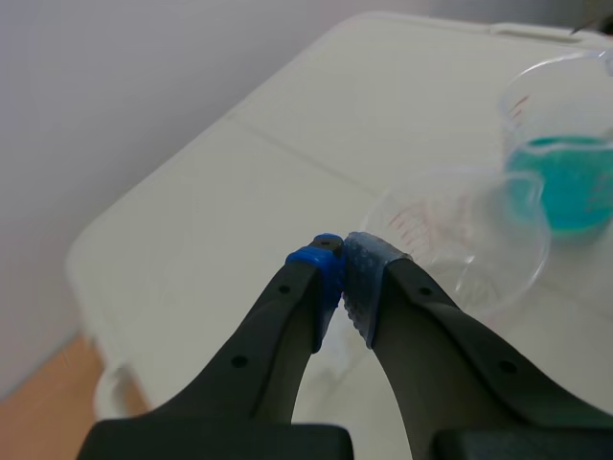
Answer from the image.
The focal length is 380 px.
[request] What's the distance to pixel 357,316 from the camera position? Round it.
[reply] 12 cm
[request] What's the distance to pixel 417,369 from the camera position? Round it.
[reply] 8 cm
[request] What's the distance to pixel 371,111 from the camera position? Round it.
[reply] 44 cm
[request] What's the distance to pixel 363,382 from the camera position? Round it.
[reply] 26 cm
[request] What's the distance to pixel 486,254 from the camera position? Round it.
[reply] 28 cm
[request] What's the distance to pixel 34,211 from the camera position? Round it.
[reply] 55 cm
